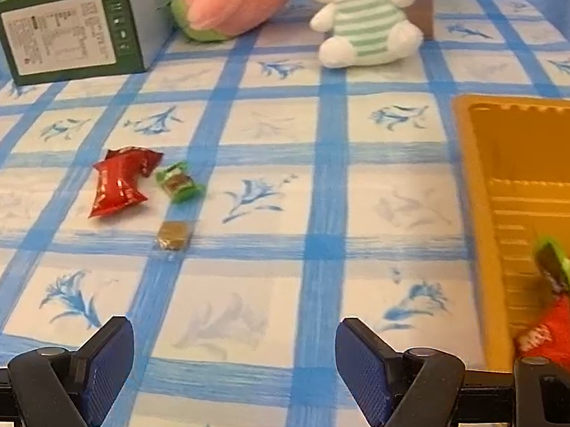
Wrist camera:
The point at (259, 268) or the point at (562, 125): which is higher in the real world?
the point at (562, 125)

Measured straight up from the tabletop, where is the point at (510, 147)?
3.1 cm

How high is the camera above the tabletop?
27.4 cm

